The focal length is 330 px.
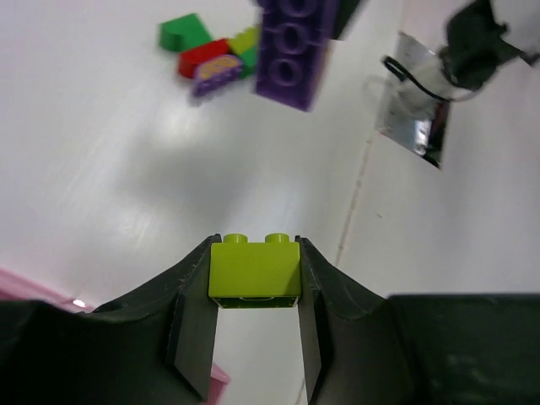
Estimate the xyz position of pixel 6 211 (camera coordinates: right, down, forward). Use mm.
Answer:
(-243, 8, 298)

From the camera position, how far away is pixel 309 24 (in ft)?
0.446

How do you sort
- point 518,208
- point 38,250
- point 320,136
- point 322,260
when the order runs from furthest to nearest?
1. point 518,208
2. point 320,136
3. point 38,250
4. point 322,260

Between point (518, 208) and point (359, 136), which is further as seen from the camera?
point (518, 208)

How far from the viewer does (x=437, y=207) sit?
0.497 metres

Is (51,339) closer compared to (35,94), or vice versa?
(51,339)

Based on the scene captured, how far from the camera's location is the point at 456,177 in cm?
52.7

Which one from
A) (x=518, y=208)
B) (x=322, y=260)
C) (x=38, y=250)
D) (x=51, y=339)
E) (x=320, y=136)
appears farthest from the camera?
(x=518, y=208)

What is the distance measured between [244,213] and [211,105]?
0.136 m

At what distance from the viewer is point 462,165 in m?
0.538

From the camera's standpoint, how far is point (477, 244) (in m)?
0.513

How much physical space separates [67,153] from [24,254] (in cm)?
10.3

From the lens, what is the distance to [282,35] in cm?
14.2

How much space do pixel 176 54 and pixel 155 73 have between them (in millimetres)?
38

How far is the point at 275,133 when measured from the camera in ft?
1.384

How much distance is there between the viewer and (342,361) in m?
0.059

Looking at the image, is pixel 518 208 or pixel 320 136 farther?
pixel 518 208

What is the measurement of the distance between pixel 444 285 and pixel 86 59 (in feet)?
1.759

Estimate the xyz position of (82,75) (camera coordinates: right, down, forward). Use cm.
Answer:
(-20.2, -13.5, 34.7)

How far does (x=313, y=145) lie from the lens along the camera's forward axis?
1.442 ft

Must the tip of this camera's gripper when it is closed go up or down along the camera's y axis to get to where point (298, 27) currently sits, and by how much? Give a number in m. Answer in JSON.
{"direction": "up", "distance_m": 0.092}

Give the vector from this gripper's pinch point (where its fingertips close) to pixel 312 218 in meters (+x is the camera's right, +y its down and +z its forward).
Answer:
(0.056, 0.001, 0.267)

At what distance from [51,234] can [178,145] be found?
0.502 feet

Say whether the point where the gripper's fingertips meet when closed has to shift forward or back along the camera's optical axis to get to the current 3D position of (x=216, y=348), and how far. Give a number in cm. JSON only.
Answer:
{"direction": "forward", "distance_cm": 19.3}

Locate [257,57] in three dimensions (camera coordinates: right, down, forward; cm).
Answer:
(-0.7, -6.9, 15.7)

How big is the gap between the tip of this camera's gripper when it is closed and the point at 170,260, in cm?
22.1

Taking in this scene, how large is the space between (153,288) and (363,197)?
394 mm
